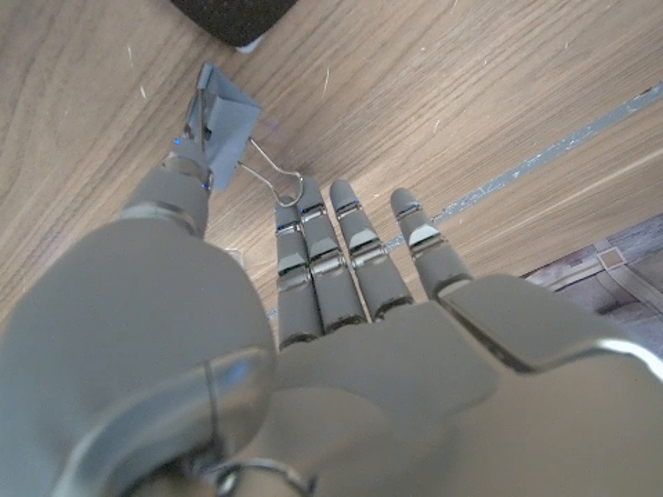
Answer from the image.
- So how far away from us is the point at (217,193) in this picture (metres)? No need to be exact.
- 0.21 metres
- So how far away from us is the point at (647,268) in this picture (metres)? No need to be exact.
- 0.42 metres
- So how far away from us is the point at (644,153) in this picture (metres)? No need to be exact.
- 0.30 metres
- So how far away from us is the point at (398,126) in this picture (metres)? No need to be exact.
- 0.21 metres
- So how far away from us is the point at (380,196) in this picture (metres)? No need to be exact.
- 0.26 metres
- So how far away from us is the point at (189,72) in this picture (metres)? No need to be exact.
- 0.15 metres
